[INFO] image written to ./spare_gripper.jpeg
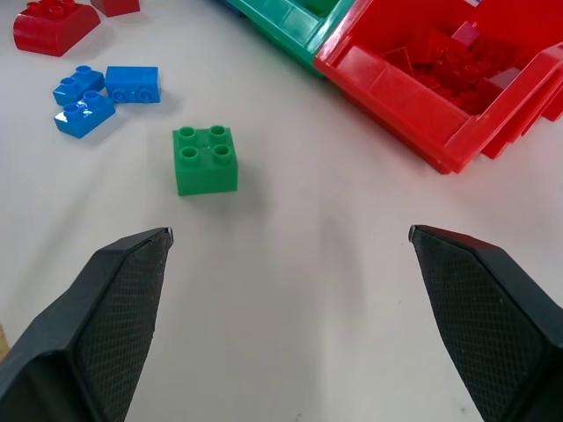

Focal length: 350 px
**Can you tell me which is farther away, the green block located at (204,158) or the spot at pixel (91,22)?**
The spot at pixel (91,22)

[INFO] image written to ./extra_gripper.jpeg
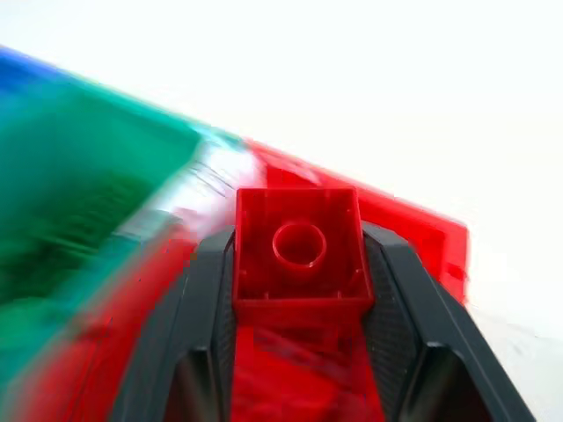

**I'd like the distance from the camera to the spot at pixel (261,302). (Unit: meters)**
0.075m

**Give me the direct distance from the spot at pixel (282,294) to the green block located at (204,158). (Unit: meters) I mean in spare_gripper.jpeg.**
0.078m

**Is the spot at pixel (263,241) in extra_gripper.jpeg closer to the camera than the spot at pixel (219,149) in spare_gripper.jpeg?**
Yes

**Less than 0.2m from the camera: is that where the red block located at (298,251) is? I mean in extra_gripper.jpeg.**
Yes

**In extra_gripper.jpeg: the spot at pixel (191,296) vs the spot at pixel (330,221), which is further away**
The spot at pixel (330,221)

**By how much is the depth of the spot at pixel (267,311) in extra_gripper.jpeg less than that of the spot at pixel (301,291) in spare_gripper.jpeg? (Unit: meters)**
0.080m

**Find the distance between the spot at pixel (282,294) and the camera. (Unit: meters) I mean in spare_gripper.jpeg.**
0.155m

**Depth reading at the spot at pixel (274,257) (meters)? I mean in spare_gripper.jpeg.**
0.167m

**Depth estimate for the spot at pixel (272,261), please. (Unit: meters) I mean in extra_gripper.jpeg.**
0.088m

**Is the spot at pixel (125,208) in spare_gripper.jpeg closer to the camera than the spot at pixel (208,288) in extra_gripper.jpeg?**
No

